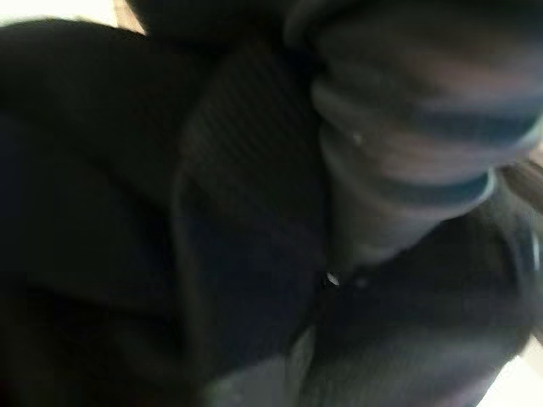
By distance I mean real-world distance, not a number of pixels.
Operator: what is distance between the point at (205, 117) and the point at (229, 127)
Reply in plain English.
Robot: The distance is about 0.7 centimeters.
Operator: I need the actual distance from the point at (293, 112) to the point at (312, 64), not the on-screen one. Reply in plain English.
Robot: Roughly 1.3 centimeters.
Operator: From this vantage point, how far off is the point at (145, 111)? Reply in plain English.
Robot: 6.8 centimeters from the camera.
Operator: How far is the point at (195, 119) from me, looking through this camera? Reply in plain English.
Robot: That's 6.5 centimeters.
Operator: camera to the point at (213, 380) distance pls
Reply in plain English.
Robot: Somewhere near 6.6 centimeters.
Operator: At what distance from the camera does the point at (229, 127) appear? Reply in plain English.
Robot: Roughly 6.3 centimeters.
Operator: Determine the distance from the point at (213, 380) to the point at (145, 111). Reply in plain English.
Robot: Looks like 6.9 centimeters.
